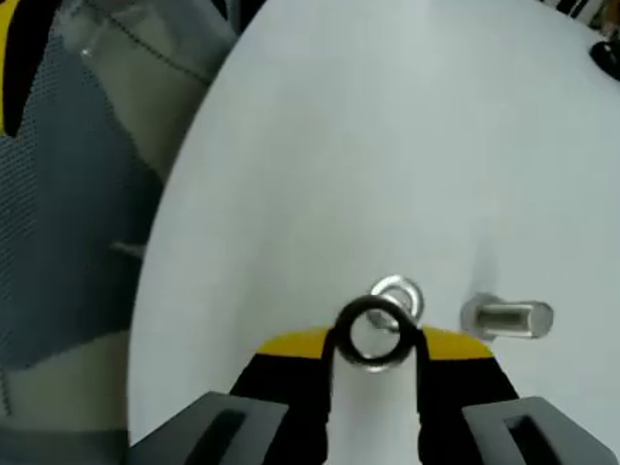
<question>please estimate depth for the spot located at column 468, row 107</question>
<answer>Roughly 20.4 centimetres from the viewpoint.</answer>
<question>What distance separates the spot located at column 468, row 107 from the washer located at column 345, row 326?</question>
<answer>Estimated: 19.7 centimetres.</answer>
<question>What's the depth to the washer located at column 345, row 326?</question>
<answer>Close to 12.8 centimetres.</answer>
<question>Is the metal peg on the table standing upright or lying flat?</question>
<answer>Standing upright</answer>
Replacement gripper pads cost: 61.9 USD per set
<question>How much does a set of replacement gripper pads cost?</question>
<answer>61.9 USD</answer>
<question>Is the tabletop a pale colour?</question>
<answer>Yes, it's whitish</answer>
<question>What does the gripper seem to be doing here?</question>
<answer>Picking up or moving a ring, perhaps to put it on a peg</answer>
